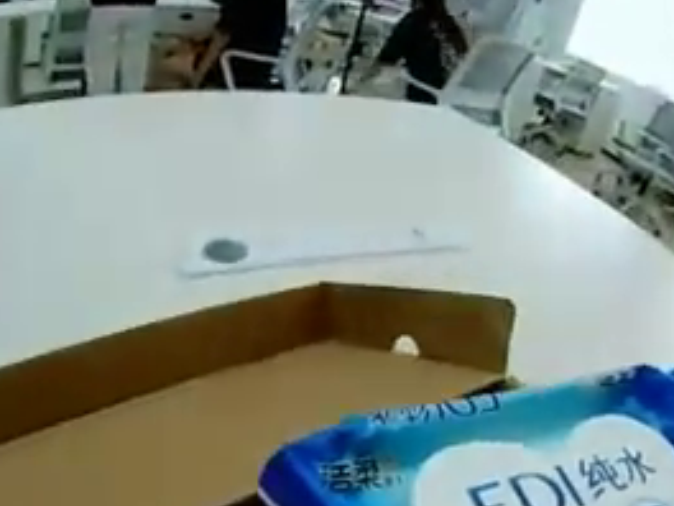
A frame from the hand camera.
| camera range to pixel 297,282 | 0.453 meters. |
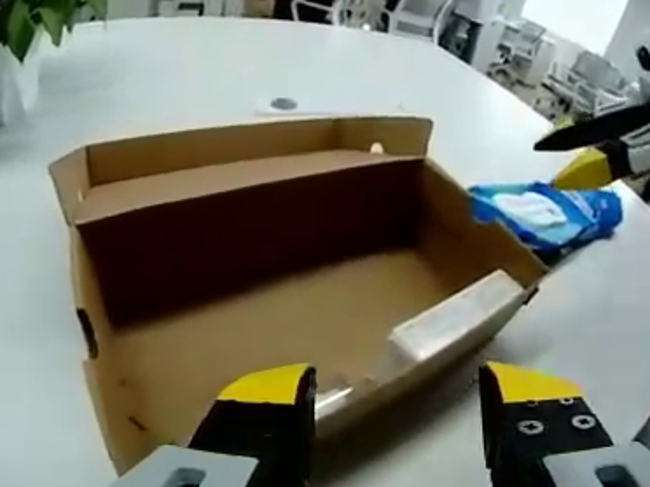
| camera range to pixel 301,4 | 2.229 meters. |
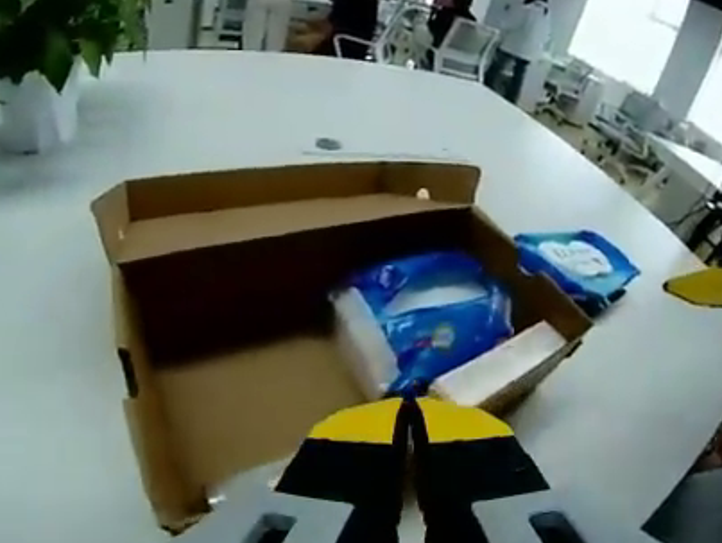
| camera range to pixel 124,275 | 0.199 meters. |
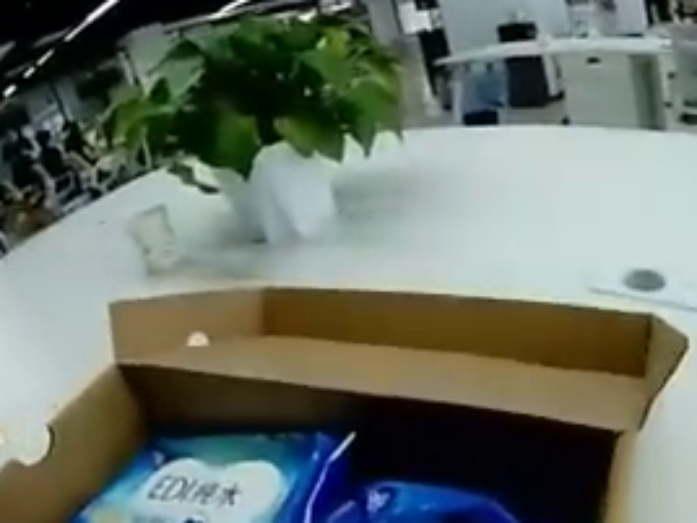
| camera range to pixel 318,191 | 0.732 meters. |
